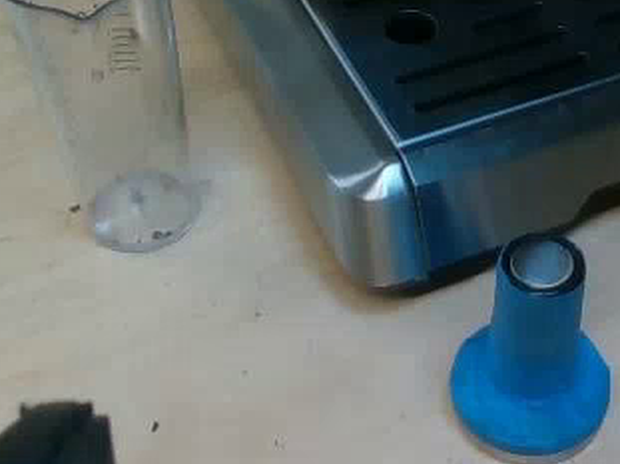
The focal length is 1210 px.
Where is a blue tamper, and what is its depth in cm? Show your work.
Pixel: (533, 359)
Endpoints: (459, 348), (597, 348)
Span in the image = 597 - 459 = 138 px
Physical span ≈ 4.4 cm
Depth = focal length × physical span / span in the image = 1210 × 4.4 / 138 = 38.6 cm
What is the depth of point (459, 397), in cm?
37.7
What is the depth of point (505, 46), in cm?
42.6
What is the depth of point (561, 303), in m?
0.335
